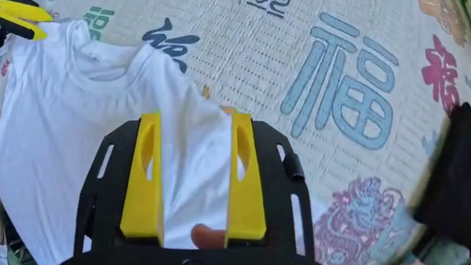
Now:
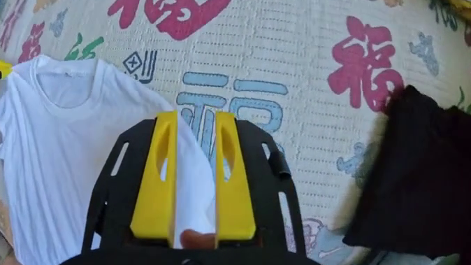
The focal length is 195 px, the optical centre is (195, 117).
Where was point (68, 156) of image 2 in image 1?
[139, 53]
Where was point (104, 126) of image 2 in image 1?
[213, 29]
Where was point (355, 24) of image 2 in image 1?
[437, 42]
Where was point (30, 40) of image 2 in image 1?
out of view
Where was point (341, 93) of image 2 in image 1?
[428, 85]
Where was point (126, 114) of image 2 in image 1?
[248, 25]
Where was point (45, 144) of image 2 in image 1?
[105, 38]
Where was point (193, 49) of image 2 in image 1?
out of view
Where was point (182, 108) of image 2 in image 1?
[314, 40]
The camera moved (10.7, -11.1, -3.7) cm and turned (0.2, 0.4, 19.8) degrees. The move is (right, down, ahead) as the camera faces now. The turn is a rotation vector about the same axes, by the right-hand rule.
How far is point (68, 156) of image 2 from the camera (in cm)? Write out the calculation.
Same point in image 1: (139, 53)
Lens distortion: too large to triangulate
Estimated depth ≈ 26.8 cm
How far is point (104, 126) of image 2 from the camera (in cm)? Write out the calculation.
Same point in image 1: (213, 29)
Lens distortion: too large to triangulate
Estimated depth ≈ 24.8 cm
